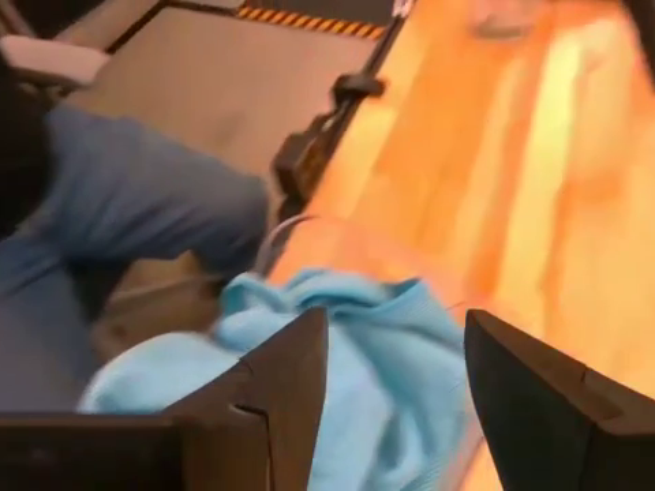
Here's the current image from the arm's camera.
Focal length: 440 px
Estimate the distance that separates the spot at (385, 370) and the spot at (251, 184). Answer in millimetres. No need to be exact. approximately 731 millimetres
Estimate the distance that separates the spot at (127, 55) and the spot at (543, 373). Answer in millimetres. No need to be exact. approximately 2420 millimetres
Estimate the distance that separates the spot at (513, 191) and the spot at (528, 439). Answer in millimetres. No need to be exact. approximately 369 millimetres
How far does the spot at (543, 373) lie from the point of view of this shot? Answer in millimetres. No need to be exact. approximately 69 millimetres
